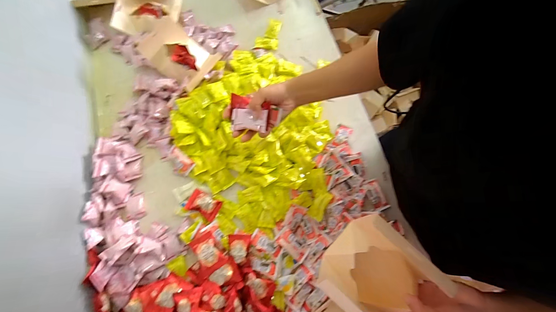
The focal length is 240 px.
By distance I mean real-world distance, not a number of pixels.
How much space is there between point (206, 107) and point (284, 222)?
33.6 centimetres

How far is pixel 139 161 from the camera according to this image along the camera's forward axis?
599 millimetres

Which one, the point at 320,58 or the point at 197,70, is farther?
the point at 320,58

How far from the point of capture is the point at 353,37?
3.902ft

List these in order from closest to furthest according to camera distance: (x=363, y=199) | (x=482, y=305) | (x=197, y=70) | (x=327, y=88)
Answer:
(x=482, y=305) → (x=327, y=88) → (x=363, y=199) → (x=197, y=70)

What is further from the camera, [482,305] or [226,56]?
[226,56]

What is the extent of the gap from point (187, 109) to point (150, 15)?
310 mm

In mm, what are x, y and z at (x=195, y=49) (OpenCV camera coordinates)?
(-224, -290, 653)

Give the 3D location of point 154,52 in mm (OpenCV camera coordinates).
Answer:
(-333, -280, 649)

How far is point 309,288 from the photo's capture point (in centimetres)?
50.5

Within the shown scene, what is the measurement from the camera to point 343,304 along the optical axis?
297mm

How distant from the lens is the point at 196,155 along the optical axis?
58.7cm

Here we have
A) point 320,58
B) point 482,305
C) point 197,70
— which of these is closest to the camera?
point 482,305

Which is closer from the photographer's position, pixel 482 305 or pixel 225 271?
pixel 482 305

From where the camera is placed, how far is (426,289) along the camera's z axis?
34.5 cm

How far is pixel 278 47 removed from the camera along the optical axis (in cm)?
68.8

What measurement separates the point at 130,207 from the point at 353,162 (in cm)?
53.6

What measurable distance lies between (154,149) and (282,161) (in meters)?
0.335

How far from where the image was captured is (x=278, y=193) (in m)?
0.548

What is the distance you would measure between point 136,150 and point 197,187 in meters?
0.190

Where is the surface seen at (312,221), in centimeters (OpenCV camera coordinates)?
(7.8, 14.9, 55.0)

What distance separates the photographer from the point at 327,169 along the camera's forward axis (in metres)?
0.571

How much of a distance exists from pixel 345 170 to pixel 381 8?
94.8cm
